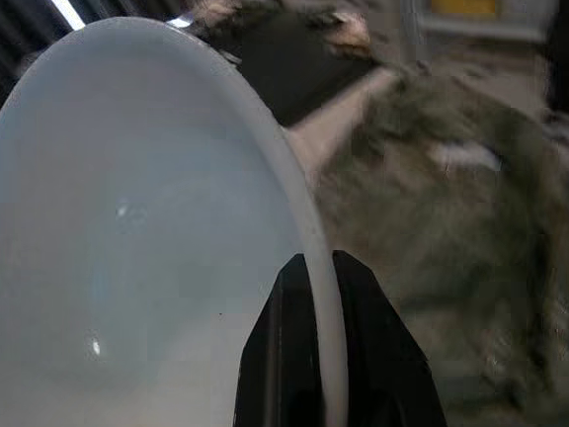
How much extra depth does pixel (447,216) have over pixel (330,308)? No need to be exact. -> 44 cm
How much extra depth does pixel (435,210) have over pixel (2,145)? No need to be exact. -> 39 cm
